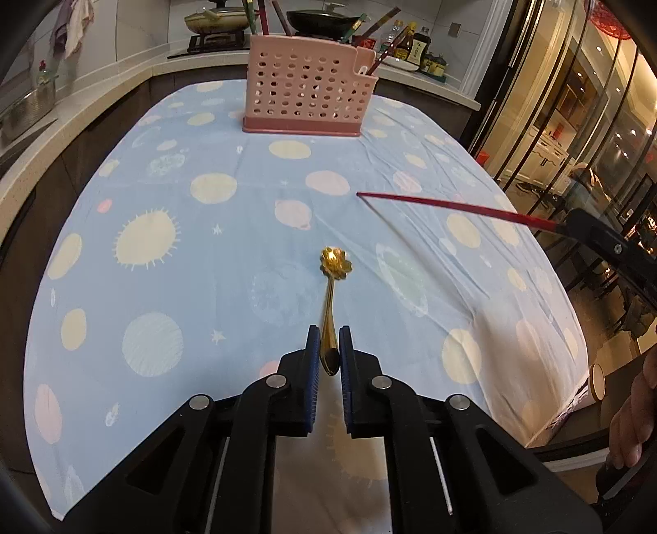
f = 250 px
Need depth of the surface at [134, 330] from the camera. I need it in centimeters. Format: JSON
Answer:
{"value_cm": 13.3}
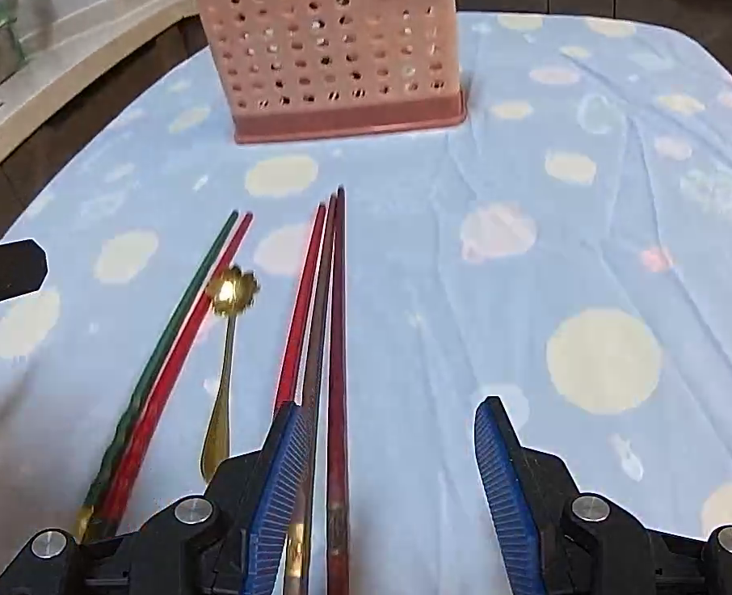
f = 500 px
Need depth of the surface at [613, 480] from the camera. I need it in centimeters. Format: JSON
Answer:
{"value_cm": 15.9}
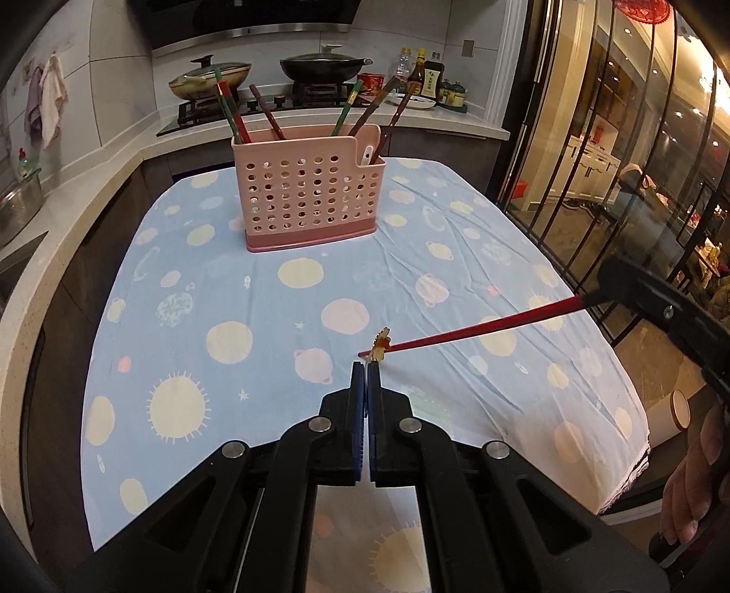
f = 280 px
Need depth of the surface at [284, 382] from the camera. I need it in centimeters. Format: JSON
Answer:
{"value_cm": 23.3}
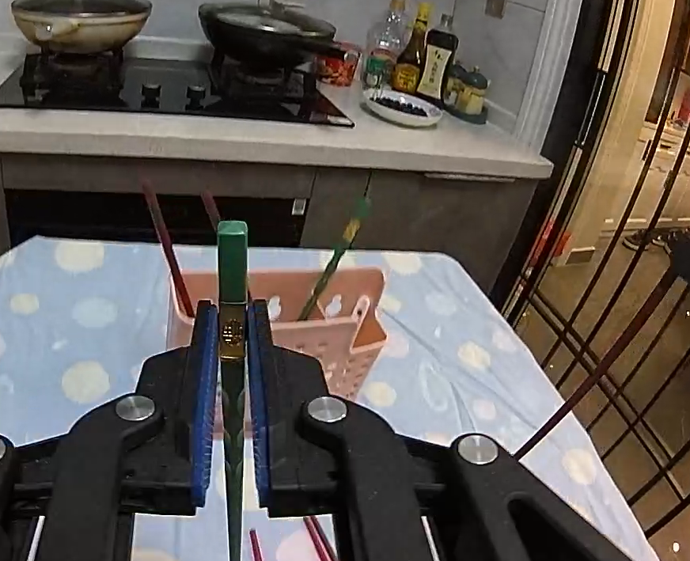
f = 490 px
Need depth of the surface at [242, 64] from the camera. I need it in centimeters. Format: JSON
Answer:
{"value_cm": 98.9}
